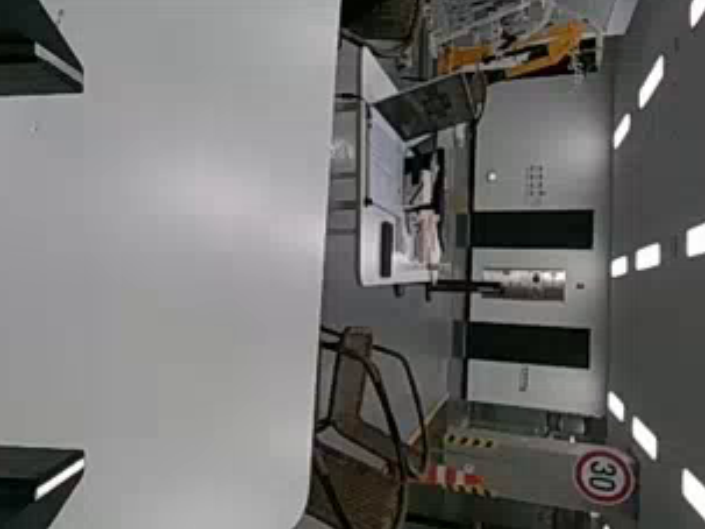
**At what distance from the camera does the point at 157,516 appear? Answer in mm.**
386 mm

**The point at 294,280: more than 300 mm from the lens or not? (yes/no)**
yes

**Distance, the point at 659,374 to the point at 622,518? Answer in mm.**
2759 mm

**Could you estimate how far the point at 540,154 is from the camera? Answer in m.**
8.967 m

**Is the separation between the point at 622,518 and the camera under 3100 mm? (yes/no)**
no

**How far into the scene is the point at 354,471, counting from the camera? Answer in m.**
1.653 m

